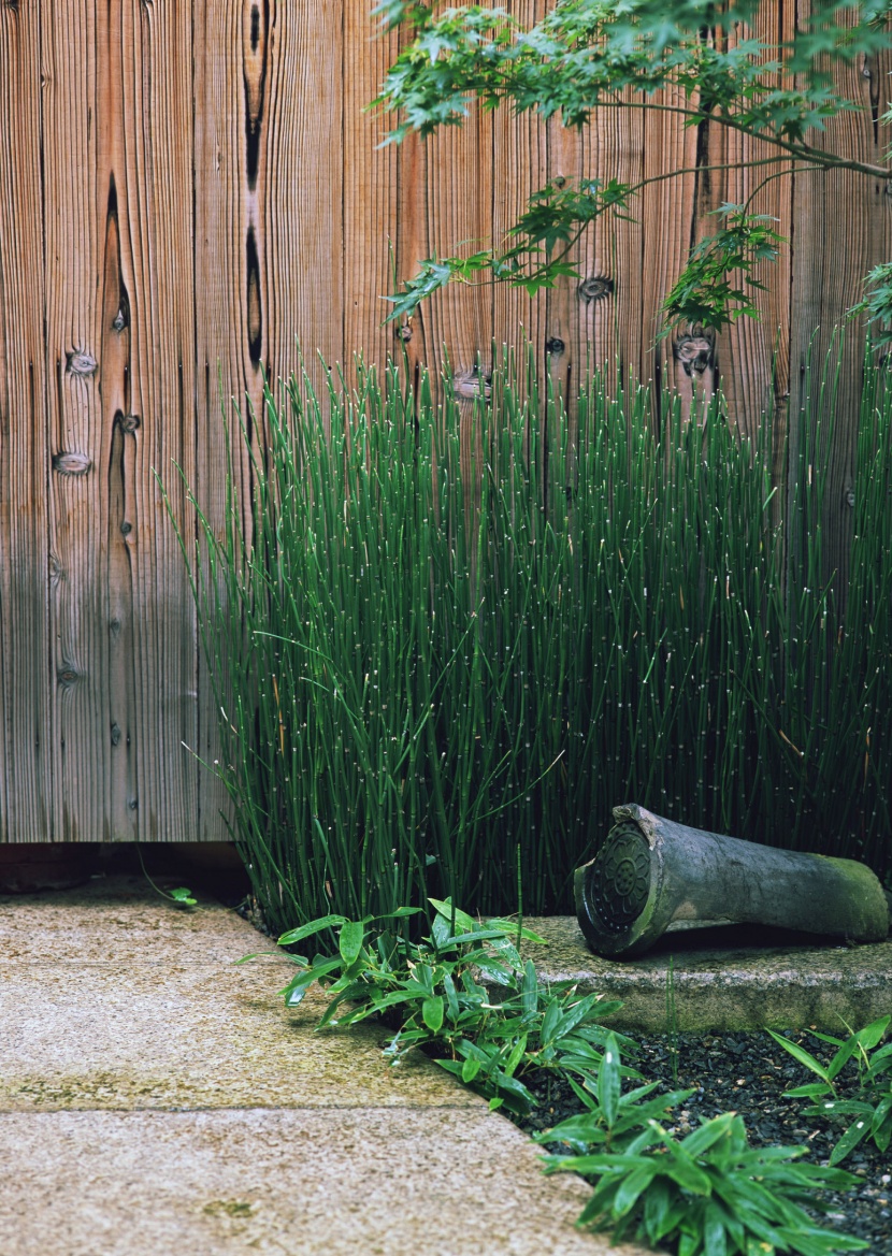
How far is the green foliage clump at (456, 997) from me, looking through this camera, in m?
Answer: around 1.84 metres
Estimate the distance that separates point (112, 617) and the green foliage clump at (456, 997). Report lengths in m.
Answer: around 0.81 metres
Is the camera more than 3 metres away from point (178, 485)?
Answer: no
